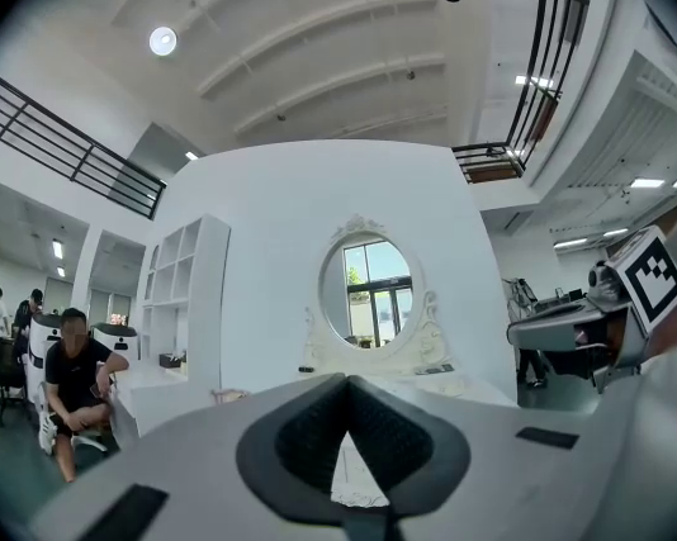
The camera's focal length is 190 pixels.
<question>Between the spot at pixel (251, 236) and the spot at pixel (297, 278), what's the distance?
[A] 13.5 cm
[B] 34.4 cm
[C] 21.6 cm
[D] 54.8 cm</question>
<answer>[D] 54.8 cm</answer>
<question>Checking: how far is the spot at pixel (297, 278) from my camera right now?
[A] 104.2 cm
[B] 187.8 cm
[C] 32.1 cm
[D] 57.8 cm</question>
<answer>[A] 104.2 cm</answer>
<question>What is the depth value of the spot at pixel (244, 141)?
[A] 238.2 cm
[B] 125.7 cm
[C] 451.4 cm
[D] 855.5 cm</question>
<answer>[C] 451.4 cm</answer>
